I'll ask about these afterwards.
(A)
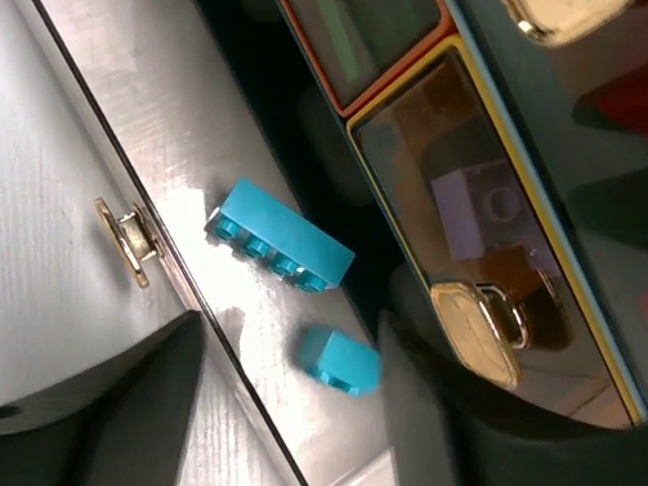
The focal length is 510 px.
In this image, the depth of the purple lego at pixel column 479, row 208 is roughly 6 inches.
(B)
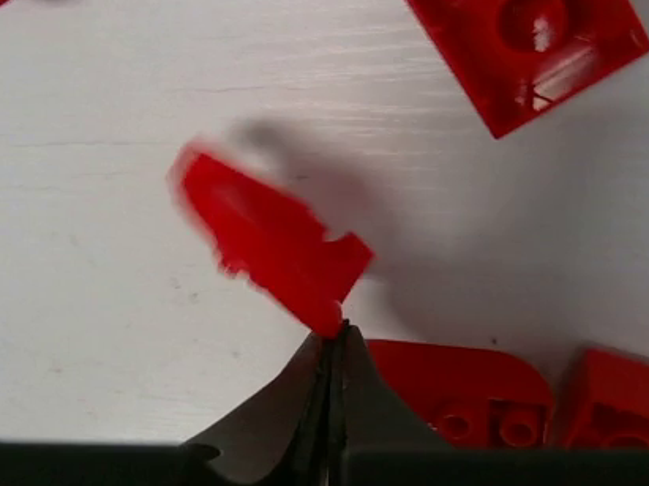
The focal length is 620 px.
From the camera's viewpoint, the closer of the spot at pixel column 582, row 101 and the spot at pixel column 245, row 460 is the spot at pixel column 245, row 460.
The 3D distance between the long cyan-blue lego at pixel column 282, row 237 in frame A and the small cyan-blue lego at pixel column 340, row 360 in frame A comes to 3 inches.
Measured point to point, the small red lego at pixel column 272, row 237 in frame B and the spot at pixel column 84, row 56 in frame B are 3 inches apart.
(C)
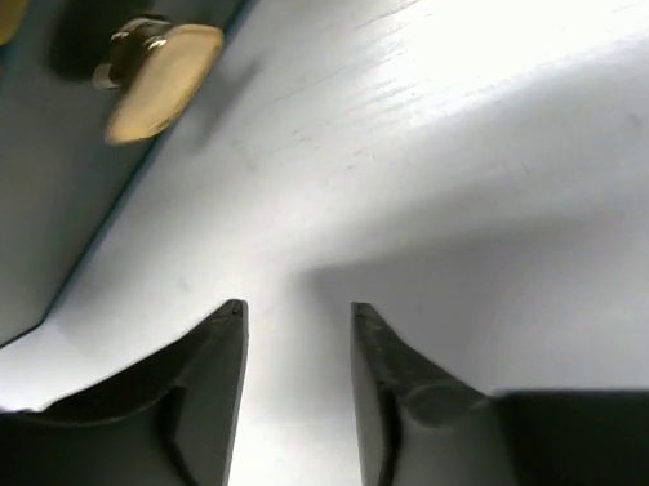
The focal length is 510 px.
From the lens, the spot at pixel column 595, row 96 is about 5 inches away.
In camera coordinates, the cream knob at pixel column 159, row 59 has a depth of 5 inches.
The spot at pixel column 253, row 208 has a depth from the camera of 7 inches.
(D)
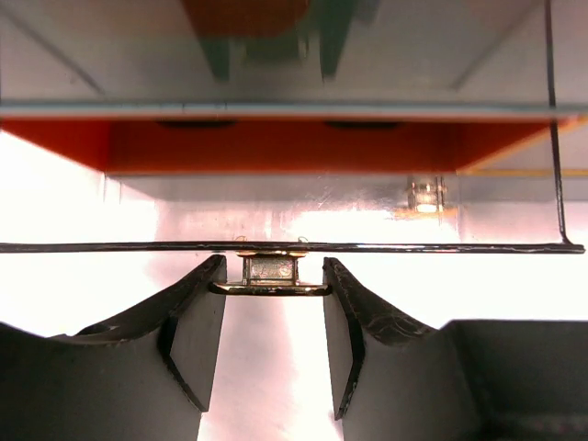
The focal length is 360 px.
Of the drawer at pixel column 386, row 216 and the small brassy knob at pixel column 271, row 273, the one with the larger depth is the drawer.
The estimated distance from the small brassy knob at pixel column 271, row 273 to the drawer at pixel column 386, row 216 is 5 inches.
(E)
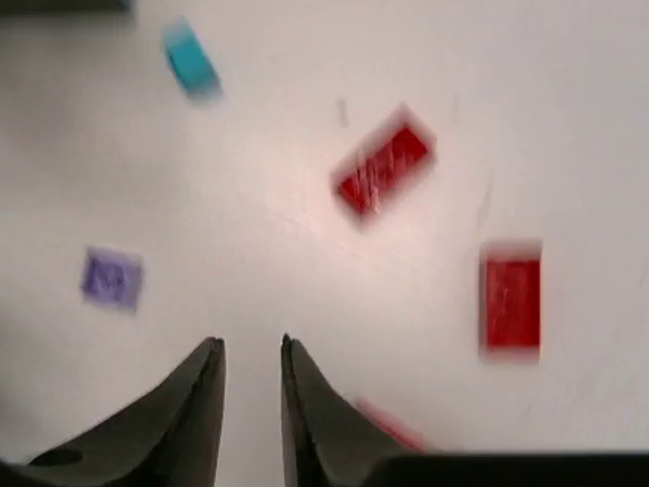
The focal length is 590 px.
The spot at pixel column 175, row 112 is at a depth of 16 inches.
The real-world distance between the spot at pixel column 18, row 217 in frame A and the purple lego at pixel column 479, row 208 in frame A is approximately 8 inches.
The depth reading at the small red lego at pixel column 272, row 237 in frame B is 5 inches.
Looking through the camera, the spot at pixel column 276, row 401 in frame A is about 10 inches away.
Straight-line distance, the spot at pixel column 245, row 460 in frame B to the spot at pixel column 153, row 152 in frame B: 5 inches.
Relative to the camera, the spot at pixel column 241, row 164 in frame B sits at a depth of 6 inches.
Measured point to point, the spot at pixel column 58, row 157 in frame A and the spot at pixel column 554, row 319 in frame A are 9 inches apart.
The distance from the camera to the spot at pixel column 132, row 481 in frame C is 2 inches.
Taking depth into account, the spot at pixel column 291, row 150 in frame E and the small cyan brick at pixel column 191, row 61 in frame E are 3 inches apart.
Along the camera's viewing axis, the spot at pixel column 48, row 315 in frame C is 10 inches out.
